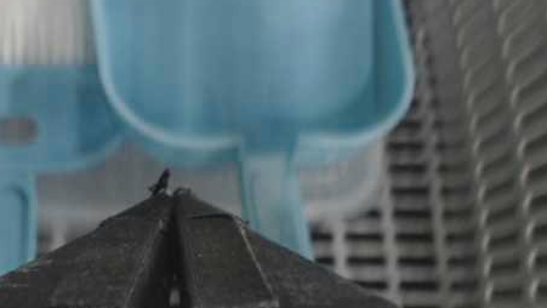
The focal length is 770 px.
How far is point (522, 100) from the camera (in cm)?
40.1
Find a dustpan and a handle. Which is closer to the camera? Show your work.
Dustpan: pixel (255, 53), depth: about 39.4 cm
Handle: pixel (6, 204), depth: about 35.7 cm
Compare the depths: 35.7 < 39.4
Answer: handle
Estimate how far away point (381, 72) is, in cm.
38.3
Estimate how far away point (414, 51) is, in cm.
49.2
